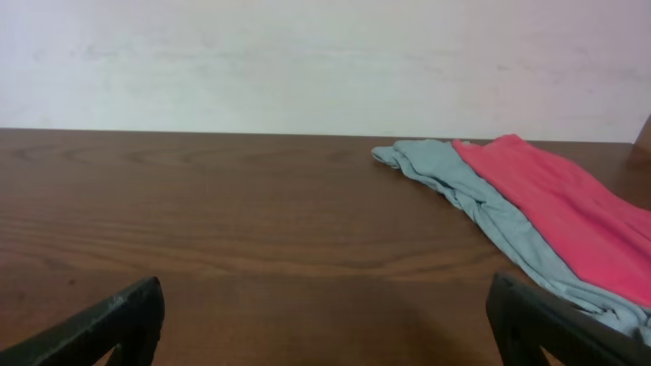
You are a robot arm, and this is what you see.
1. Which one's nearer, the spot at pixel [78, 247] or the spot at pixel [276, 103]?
the spot at pixel [78, 247]
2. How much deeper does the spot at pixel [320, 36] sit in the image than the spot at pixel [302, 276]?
Close to 215 millimetres.
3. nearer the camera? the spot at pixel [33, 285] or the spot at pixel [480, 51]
Should be the spot at pixel [33, 285].
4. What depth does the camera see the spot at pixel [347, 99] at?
The camera is 588 millimetres from the spot at pixel [347, 99].
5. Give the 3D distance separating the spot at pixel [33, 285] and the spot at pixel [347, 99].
Roughly 488 millimetres.
